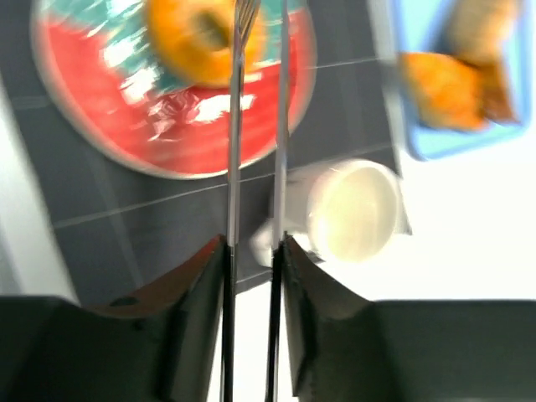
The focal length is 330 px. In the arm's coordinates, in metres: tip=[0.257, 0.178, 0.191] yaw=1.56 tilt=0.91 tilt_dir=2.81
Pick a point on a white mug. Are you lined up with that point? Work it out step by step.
White mug: at (352, 209)
Going straight down, the gripper lands at: (193, 216)
Gap right in the image ≈ 0.104 m
Gap up in the image ≈ 0.009 m
Image right, in the arm's axes = (cos(yaw), sin(yaw)) = (cos(1.56), sin(1.56)) = (0.011, 1.000)
Image up, in the arm's axes = (-sin(yaw), cos(yaw)) = (-1.000, 0.011)
Move = gap right × image right + gap up × image up = 0.104 × (0.011, 1.000) + 0.009 × (-1.000, 0.011) = (-0.008, 0.104) m
New position = tip + move = (0.257, 0.178) + (-0.008, 0.104) = (0.249, 0.282) m
Length of the move = √((-0.008)² + 0.104²) = 0.104 m
Lined up (within 0.02 m)? 0.104 ≥ 0.02, so no
